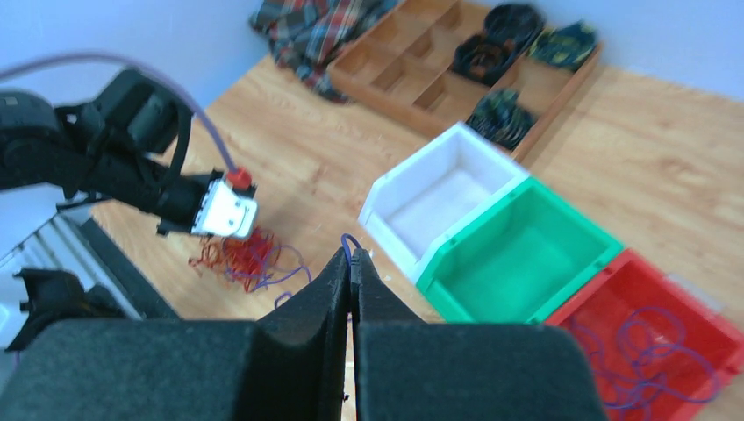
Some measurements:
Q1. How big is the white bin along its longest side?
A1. 18.5 centimetres

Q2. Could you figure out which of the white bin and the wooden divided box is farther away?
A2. The wooden divided box

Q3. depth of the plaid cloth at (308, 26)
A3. 72.6 centimetres

